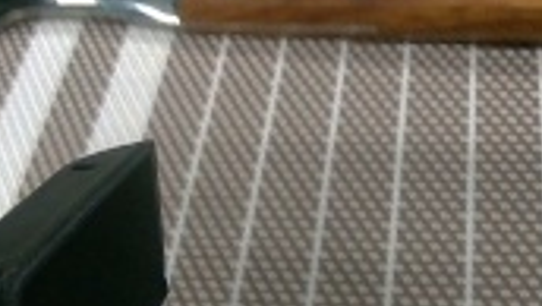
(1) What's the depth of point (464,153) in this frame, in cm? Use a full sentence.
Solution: The camera is separated from point (464,153) by 12 centimetres.
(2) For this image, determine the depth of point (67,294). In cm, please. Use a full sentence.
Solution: The distance between the lens and point (67,294) is 7 centimetres.
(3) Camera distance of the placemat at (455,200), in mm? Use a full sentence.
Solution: The placemat at (455,200) sits 113 millimetres from the camera.
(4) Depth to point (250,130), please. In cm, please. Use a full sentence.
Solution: Point (250,130) lies at roughly 13 centimetres from the camera.
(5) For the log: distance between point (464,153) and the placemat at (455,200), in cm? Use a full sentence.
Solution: Point (464,153) and the placemat at (455,200) are 1 centimetre apart.
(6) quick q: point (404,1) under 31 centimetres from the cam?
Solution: Yep.
